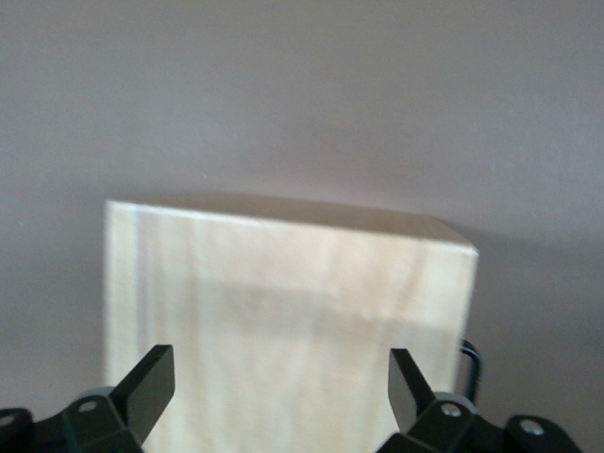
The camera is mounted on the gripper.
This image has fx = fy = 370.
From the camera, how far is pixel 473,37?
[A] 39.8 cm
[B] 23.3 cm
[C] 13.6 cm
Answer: [A] 39.8 cm
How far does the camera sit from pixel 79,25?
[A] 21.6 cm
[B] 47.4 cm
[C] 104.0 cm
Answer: [B] 47.4 cm
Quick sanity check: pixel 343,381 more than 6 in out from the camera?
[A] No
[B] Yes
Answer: [B] Yes
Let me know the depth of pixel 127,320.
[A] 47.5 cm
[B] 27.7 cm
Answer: [B] 27.7 cm
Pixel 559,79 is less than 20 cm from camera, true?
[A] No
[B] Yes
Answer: [A] No
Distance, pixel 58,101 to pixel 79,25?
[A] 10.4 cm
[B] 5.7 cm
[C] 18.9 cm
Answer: [A] 10.4 cm
